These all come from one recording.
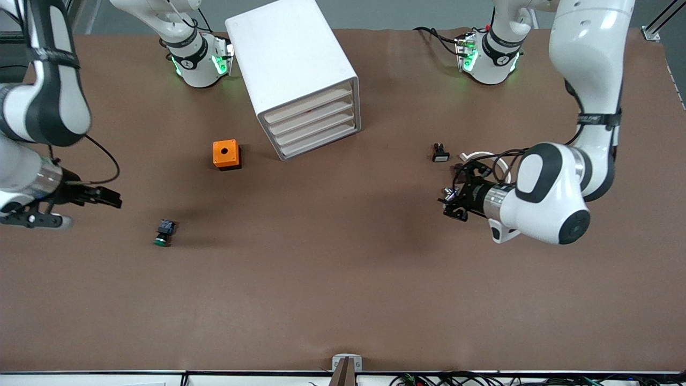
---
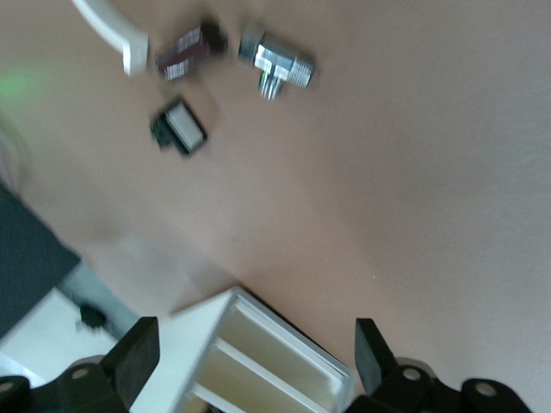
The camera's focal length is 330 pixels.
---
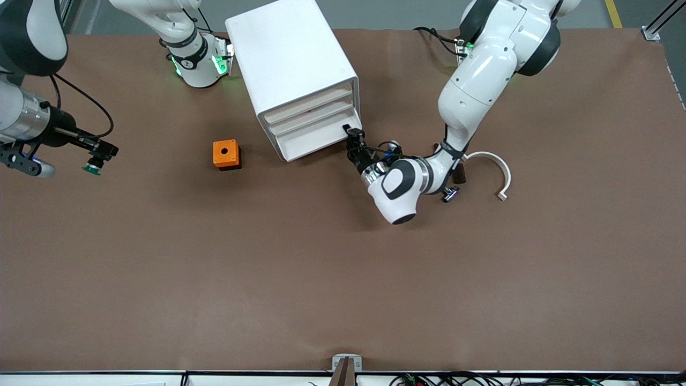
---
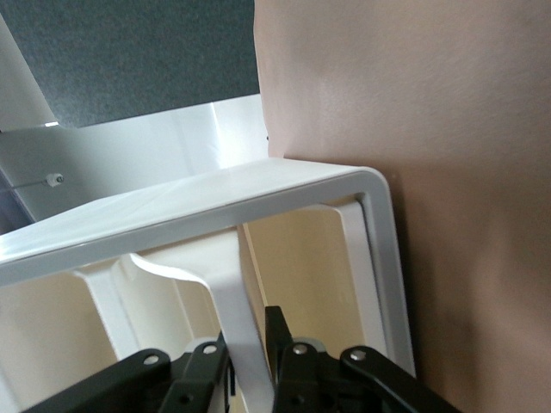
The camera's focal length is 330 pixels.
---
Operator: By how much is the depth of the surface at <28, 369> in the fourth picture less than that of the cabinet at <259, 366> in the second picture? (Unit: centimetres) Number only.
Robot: 32.3
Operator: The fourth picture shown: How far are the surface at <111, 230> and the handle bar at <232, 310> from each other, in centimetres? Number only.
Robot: 7.4
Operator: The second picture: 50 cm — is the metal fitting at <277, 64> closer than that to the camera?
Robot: yes
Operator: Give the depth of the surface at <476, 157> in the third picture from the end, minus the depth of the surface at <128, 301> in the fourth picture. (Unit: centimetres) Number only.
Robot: 8.3
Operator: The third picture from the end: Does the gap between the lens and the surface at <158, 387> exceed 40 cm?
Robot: yes
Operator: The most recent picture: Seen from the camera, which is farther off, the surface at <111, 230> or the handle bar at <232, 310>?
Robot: surface at <111, 230>
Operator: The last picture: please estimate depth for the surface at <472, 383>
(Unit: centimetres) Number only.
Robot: 15.2
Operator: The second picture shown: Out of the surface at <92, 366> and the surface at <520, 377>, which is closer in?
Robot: surface at <92, 366>
